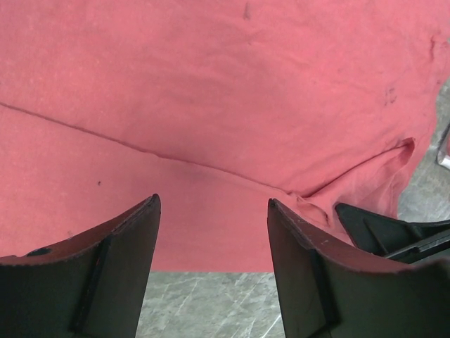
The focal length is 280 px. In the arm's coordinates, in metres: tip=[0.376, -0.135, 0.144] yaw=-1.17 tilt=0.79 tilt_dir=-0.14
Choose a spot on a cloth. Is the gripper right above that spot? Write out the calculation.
Cloth: at (221, 107)
Going straight down, the gripper lands at: (155, 161)
Gap right in the picture ≈ 0.068 m
Gap up in the picture ≈ 0.050 m
Picture right, in the arm's axes = (cos(yaw), sin(yaw)) = (cos(-1.17), sin(-1.17)) = (0.390, -0.921)
Picture up, in the arm's axes = (-sin(yaw), cos(yaw)) = (0.921, 0.390)
Move = gap right × picture right + gap up × picture up = 0.068 × (0.390, -0.921) + 0.050 × (0.921, 0.390) = (0.073, -0.043) m
Target = tip + move = (0.376, -0.135) + (0.073, -0.043) = (0.449, -0.178) m
Length of the move = √(0.073² + (-0.043)²) = 0.085 m
Lined up (within 0.02 m)? 0.085 ≥ 0.02, so no
